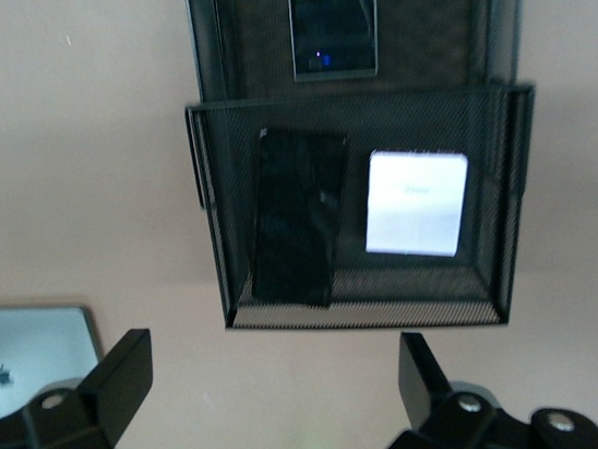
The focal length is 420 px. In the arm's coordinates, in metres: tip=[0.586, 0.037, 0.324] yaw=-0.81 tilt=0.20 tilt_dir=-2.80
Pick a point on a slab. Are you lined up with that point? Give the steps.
Slab: at (297, 215)
Spot straight below the gripper: (310, 191)
Gap right in the image ~ -0.011 m
Gap up in the image ~ -0.021 m
Image right, in the arm's axes = (cos(yaw), sin(yaw)) = (cos(-0.81), sin(-0.81)) = (0.689, -0.724)
Image up, in the arm's axes = (-sin(yaw), cos(yaw)) = (0.724, 0.689)
Move = gap right * image right + gap up * image up = -0.011 * (0.689, -0.724) + (-0.021) * (0.724, 0.689) = (-0.023, -0.007) m
New position = tip + move = (0.586, 0.037) + (-0.023, -0.007) = (0.563, 0.030) m
Distance to move = sqrt((-0.023)**2 + (-0.007)**2) = 0.024 m
Lined up (within 0.02 m)? 0.024 >= 0.02, so no
